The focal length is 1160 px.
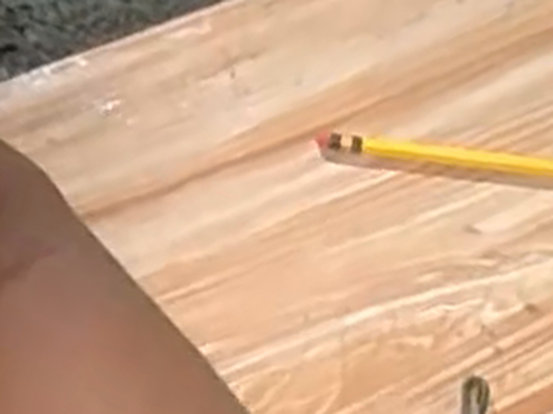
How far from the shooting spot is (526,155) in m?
0.507

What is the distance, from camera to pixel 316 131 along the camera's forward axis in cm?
51.2

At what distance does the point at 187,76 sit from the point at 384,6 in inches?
3.95

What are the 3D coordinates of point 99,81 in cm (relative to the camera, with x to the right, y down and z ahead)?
(-8.1, -5.7, 53.0)

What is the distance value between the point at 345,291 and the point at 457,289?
1.81 inches

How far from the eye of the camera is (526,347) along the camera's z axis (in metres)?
0.470

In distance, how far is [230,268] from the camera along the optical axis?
479 mm

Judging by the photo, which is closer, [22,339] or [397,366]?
[22,339]

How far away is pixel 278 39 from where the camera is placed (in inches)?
21.08

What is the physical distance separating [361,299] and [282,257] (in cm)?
3.7

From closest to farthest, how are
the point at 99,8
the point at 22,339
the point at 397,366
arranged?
the point at 22,339
the point at 397,366
the point at 99,8

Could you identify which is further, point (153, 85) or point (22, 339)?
point (153, 85)

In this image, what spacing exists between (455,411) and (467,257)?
0.218 ft

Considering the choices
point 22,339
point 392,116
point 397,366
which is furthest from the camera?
point 392,116

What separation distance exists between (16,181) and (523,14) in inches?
13.24

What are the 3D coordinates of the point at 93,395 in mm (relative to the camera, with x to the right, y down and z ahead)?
(-41, 43, 262)

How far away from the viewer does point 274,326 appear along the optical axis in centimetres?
46.6

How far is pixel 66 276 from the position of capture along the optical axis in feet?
0.892

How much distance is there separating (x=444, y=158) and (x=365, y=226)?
0.153 feet

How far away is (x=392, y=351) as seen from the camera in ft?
1.531

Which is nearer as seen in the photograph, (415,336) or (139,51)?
(415,336)

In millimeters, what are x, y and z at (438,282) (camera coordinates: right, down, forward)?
(67, 31, 481)

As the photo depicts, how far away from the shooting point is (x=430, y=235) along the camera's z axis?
49.2 cm
